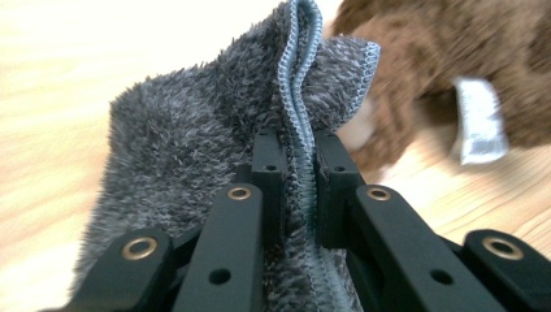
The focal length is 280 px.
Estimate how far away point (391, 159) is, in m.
0.187
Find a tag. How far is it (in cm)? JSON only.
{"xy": [482, 141], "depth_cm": 20.9}
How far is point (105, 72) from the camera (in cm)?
22.1
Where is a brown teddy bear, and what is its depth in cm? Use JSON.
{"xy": [446, 39], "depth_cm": 19.4}
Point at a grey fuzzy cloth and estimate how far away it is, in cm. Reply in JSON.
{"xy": [286, 82], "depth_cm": 10.5}
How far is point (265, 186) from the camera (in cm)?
8.4
